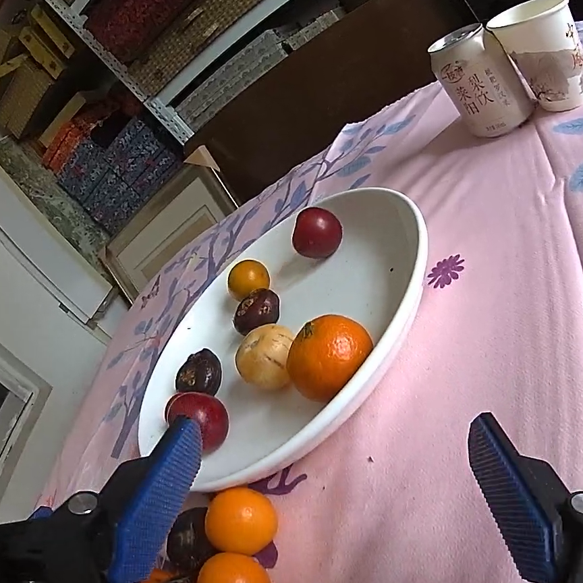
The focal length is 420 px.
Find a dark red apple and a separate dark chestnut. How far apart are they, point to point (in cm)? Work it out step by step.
Dark red apple: pixel (317, 232), depth ≈ 32.5 cm
Separate dark chestnut: pixel (260, 308), depth ≈ 31.1 cm
Difference across the image ≈ 7.3 cm
Depth difference = 32.5 − 31.1 = 1.4 cm
Total distance = √(difference across the image² + depth difference²) = √(7.3² + 1.4²) = 7.4 cm
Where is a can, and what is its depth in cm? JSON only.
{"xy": [478, 77], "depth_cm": 27.5}
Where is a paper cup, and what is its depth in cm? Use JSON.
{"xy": [538, 34], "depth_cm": 22.4}
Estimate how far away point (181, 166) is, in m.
1.191
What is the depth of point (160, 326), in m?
0.533
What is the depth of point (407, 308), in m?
0.191
